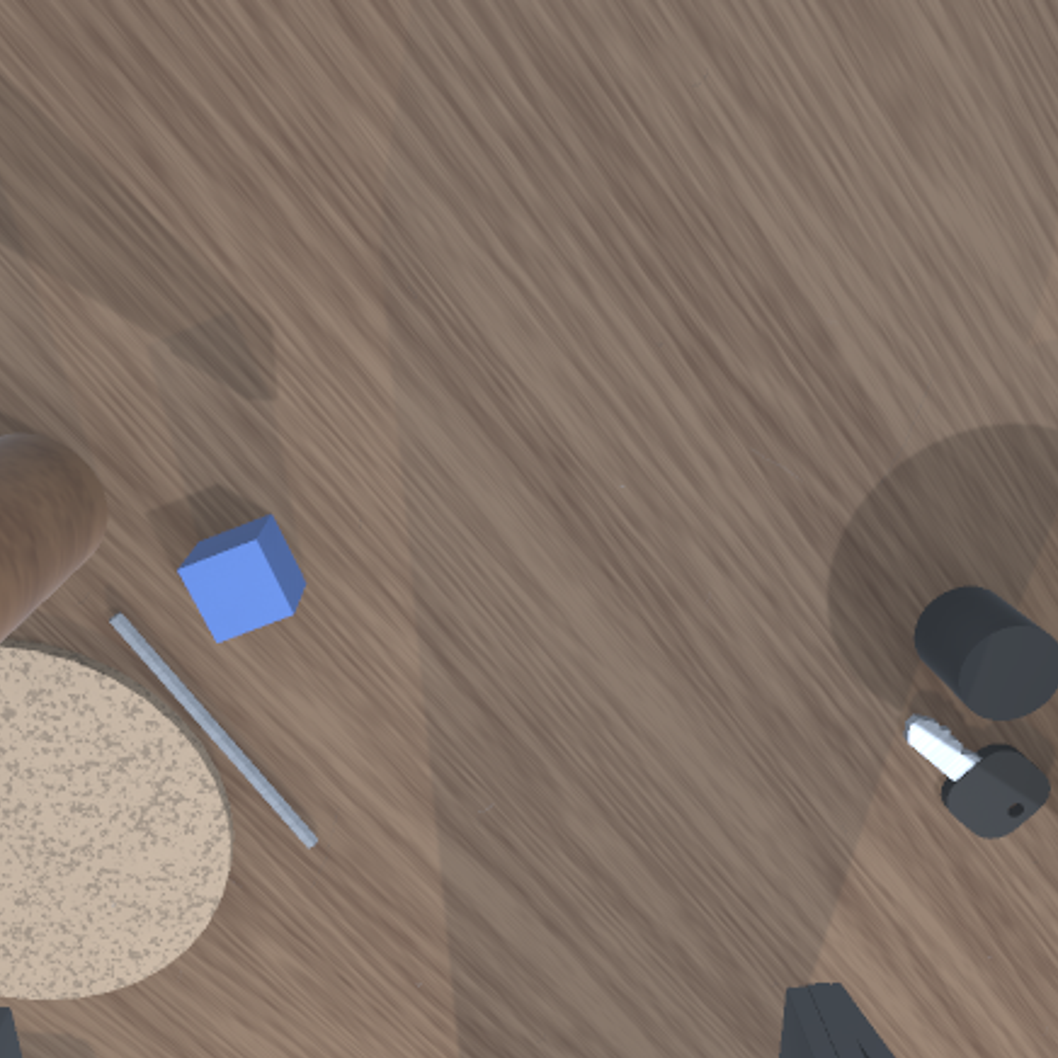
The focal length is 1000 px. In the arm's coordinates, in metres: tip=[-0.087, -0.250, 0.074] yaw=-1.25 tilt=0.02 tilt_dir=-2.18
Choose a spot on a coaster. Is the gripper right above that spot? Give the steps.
Coaster: at (23, 826)
Spot straight below the gripper: (436, 597)
Error right in the picture ≈ -0.099 m
Error up in the picture ≈ -0.054 m
Picture right, in the arm's axes = (cos(yaw), sin(yaw)) = (cos(-1.25), sin(-1.25)) = (0.315, -0.949)
Picture up, in the arm's axes = (-sin(yaw), cos(yaw)) = (0.949, 0.315)
Move = error right × picture right + error up × picture up = -0.099 × (0.315, -0.949) + (-0.054) × (0.949, 0.315) = (-0.082, 0.077) m
Target = tip + move = (-0.087, -0.250) + (-0.082, 0.077) = (-0.169, -0.173) m
Length of the move = √((-0.082)² + 0.077²) = 0.112 m
Lined up (within 0.02 m)? 0.112 ≥ 0.02, so no
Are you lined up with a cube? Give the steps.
Cube: at (243, 578)
Spot straight below the gripper: (436, 597)
Error right in the picture ≈ -0.037 m
Error up in the picture ≈ 0.011 m
Picture right, in the arm's axes = (cos(yaw), sin(yaw)) = (cos(-1.25), sin(-1.25)) = (0.315, -0.949)
Picture up, in the arm's axes = (-sin(yaw), cos(yaw)) = (0.949, 0.315)
Move = error right × picture right + error up × picture up = -0.037 × (0.315, -0.949) + 0.011 × (0.949, 0.315) = (-0.001, 0.039) m
Target = tip + move = (-0.087, -0.250) + (-0.001, 0.039) = (-0.088, -0.211) m
Length of the move = √((-0.001)² + 0.039²) = 0.039 m
Lined up (within 0.02 m)? 0.039 ≥ 0.02, so no
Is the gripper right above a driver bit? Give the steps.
Driver bit: at (212, 729)
Spot straight below the gripper: (436, 597)
Error right in the picture ≈ -0.052 m
Error up in the picture ≈ -0.030 m
Picture right, in the arm's axes = (cos(yaw), sin(yaw)) = (cos(-1.25), sin(-1.25)) = (0.315, -0.949)
Picture up, in the arm's axes = (-sin(yaw), cos(yaw)) = (0.949, 0.315)
Move = error right × picture right + error up × picture up = -0.052 × (0.315, -0.949) + (-0.030) × (0.949, 0.315) = (-0.045, 0.040) m
Target = tip + move = (-0.087, -0.250) + (-0.045, 0.040) = (-0.132, -0.210) m
Length of the move = √((-0.045)² + 0.040²) = 0.060 m
Lined up (within 0.02 m)? 0.060 ≥ 0.02, so no
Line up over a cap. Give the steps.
Cap: at (988, 653)
Spot straight below the gripper: (436, 597)
Error right in the picture ≈ 0.114 m
Error up in the picture ≈ -0.007 m
Picture right, in the arm's axes = (cos(yaw), sin(yaw)) = (cos(-1.25), sin(-1.25)) = (0.315, -0.949)
Picture up, in the arm's axes = (-sin(yaw), cos(yaw)) = (0.949, 0.315)
Move = error right × picture right + error up × picture up = 0.114 × (0.315, -0.949) + (-0.007) × (0.949, 0.315) = (0.029, -0.110) m
Target = tip + move = (-0.087, -0.250) + (0.029, -0.110) = (-0.058, -0.360) m
Length of the move = √(0.029² + (-0.110)²) = 0.114 m
Already lined up (within 0.02 m)? 0.114 ≥ 0.02, so no
